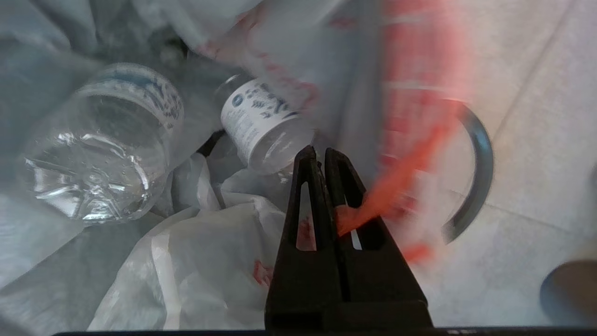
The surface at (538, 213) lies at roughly 44.4 centimetres from the camera.
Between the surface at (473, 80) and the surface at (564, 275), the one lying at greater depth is the surface at (564, 275).
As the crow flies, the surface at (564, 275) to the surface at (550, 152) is 21.0 centimetres.
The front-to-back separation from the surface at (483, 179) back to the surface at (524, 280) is 6.6 centimetres.
